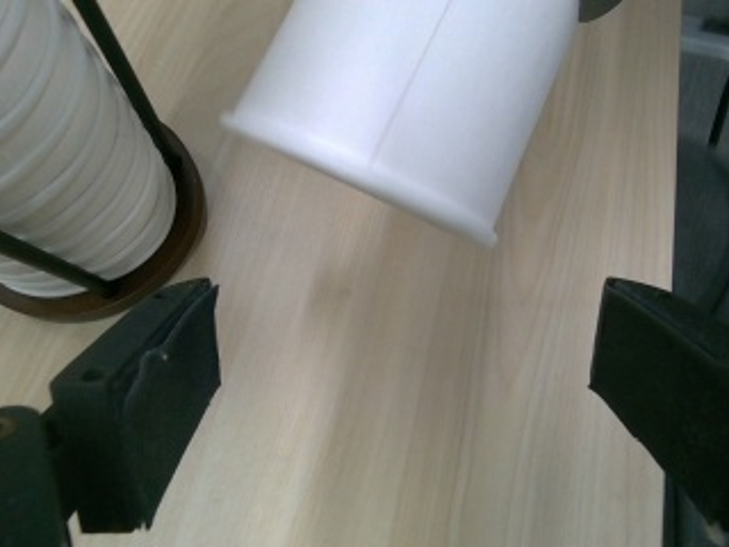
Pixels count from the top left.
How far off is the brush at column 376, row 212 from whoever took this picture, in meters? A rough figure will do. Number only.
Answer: no brush in view
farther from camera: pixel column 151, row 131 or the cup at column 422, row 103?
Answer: pixel column 151, row 131
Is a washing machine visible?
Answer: no
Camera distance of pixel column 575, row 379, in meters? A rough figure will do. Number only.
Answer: 0.22
